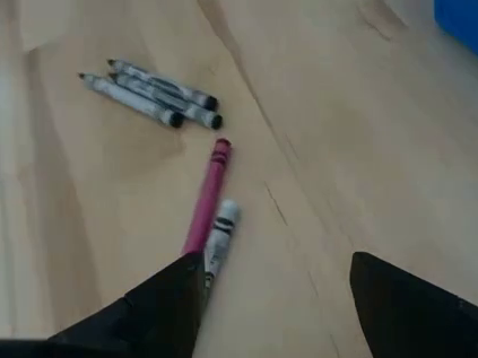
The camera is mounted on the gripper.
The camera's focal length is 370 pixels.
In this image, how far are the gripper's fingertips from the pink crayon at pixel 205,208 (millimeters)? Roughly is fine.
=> Approximately 78 millimetres
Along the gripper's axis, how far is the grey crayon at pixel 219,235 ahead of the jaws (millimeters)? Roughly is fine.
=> Approximately 59 millimetres
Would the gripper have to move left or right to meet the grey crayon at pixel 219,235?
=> Left
